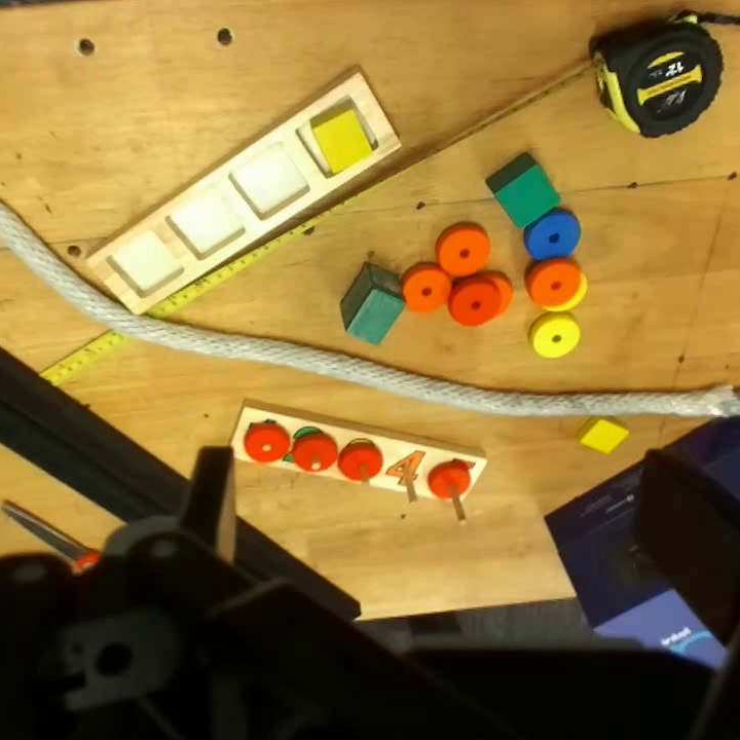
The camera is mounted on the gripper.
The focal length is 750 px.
required jaw opening for the wooden board seen at (237, 201)	5.6cm
less depth (the square yellow block vs the peg board seen at (396, 461))	The square yellow block
depth at the tape measure	43.2cm
the peg board seen at (396, 461) distance from the wooden board seen at (237, 201)	26.8cm
